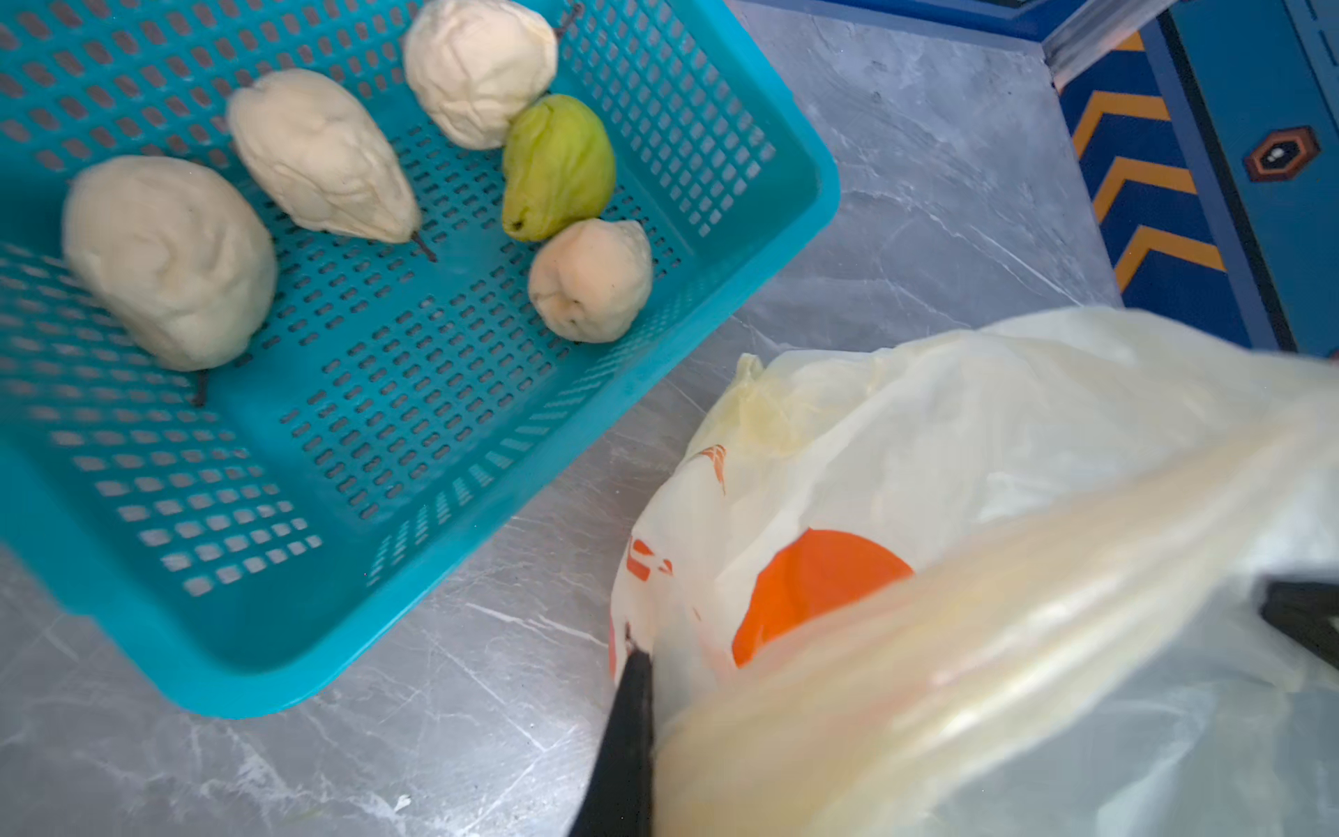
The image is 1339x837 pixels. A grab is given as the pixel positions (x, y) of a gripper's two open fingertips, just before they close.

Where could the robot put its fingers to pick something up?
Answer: [[328, 241], [371, 105]]

